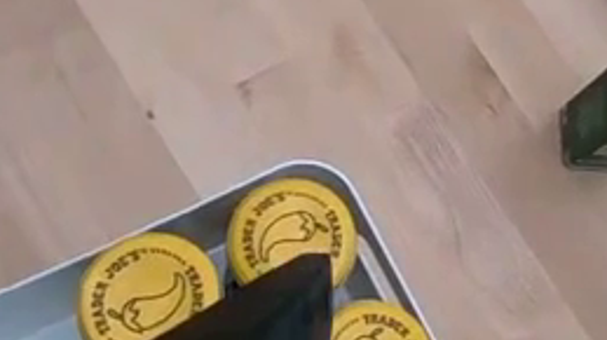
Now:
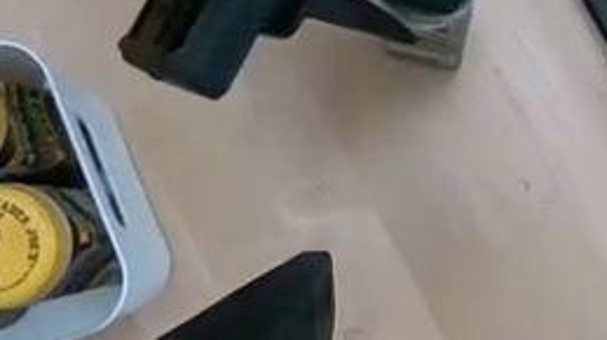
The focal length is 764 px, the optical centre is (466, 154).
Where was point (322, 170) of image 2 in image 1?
[524, 282]
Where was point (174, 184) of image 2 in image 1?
hidden
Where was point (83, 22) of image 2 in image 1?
[278, 151]
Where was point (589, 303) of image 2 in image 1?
out of view
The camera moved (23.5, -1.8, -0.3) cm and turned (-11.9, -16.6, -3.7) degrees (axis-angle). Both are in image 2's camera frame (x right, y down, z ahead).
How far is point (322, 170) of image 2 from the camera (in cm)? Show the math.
Match in image 1: (524, 282)
Lens distortion: small
With the camera's turn undone = (524, 282) rotated by (11.9, 16.6, 3.7) degrees = (753, 135)
Disparity in x = 753 - 322 = 431 px
Pixels from centre = 753 - 466 = 287 px
Depth = (focal length * move right - pixels from centre * move ahead) / disparity = (764 * 23.5 - 287 * (-0.3)) / 431 = (17954 - (-86.1)) / 431 = 18040.1 / 431 = 41.9 cm
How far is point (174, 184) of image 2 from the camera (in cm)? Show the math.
Match in image 1: hidden, so can't triangulate
Depth by eye: about 41.4 cm
